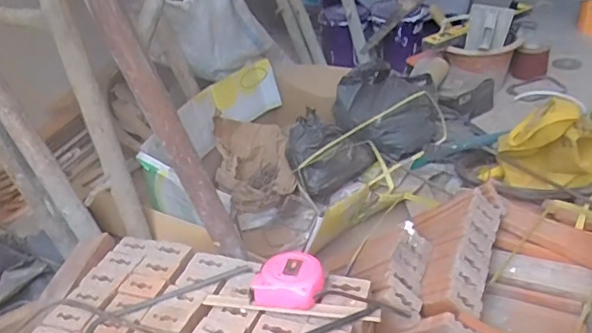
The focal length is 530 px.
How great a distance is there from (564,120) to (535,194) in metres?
0.174

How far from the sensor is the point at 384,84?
1.246 meters

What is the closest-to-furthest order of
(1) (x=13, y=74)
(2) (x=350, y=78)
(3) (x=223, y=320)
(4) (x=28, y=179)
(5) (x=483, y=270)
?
(3) (x=223, y=320)
(5) (x=483, y=270)
(4) (x=28, y=179)
(2) (x=350, y=78)
(1) (x=13, y=74)

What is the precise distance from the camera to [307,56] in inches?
77.16

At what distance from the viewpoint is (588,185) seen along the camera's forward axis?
1.101 m

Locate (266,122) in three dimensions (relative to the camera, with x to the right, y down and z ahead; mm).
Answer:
(-83, -124, 1480)

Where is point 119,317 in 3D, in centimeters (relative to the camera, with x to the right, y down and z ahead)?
(-23.7, 20.4, 71.1)

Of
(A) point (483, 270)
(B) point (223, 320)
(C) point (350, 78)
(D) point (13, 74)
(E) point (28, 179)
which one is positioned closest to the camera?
(B) point (223, 320)

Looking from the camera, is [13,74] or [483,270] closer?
[483,270]

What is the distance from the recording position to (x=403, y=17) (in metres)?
1.764

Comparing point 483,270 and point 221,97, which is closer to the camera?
point 483,270

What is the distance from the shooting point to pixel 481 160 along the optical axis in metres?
1.328

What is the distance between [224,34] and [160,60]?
0.178 meters

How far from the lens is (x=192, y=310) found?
71.3 cm

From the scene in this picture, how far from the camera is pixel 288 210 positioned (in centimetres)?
121.7

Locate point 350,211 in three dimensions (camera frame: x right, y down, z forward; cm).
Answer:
(11.8, 9.7, 113.7)

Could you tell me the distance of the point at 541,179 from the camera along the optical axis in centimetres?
110.6

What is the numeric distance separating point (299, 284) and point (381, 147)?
0.647 metres

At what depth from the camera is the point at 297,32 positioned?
6.199 ft

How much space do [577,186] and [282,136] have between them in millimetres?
707

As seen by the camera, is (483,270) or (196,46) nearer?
(483,270)

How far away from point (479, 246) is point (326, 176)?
44.5 centimetres

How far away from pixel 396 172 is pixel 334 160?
15.0 cm
